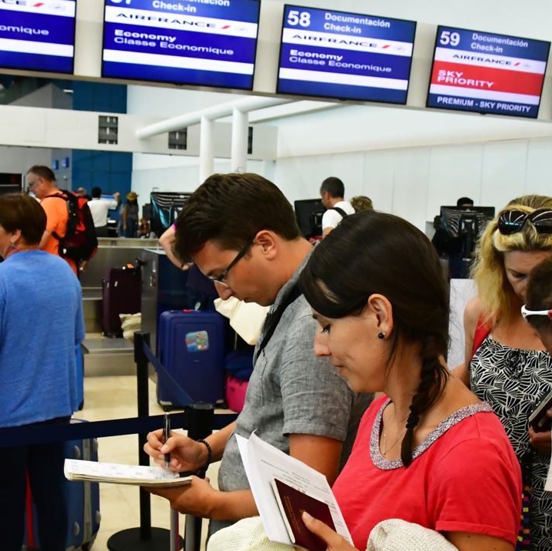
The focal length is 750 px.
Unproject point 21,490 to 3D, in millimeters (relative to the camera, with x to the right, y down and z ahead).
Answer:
(-1074, 906, 3163)

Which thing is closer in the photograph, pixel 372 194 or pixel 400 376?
pixel 400 376

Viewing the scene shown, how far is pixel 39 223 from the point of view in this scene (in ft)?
10.7

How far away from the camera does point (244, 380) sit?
20.8ft

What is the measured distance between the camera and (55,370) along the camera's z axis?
320 centimetres

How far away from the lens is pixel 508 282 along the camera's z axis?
224cm

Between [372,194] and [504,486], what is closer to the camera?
[504,486]

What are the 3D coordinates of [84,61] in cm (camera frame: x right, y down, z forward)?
(-150, -167, 588)

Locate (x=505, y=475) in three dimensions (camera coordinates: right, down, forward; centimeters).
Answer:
(36, 31, 116)

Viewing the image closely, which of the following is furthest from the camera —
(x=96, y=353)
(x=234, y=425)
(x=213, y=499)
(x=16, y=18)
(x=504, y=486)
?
(x=96, y=353)

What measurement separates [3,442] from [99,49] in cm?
405

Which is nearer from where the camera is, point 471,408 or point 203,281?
point 471,408

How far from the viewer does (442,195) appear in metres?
11.0

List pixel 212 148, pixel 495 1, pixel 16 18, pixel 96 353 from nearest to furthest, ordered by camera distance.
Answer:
pixel 16 18
pixel 96 353
pixel 495 1
pixel 212 148

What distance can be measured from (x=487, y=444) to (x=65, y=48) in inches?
210

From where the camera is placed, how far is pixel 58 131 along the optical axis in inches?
560

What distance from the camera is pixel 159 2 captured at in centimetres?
590

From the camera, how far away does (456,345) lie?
3.18m

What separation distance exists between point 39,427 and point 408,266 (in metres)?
1.85

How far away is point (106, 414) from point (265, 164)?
11.6m

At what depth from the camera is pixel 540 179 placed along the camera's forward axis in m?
9.13

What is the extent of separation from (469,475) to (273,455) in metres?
0.31

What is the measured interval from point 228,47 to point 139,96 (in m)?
19.5
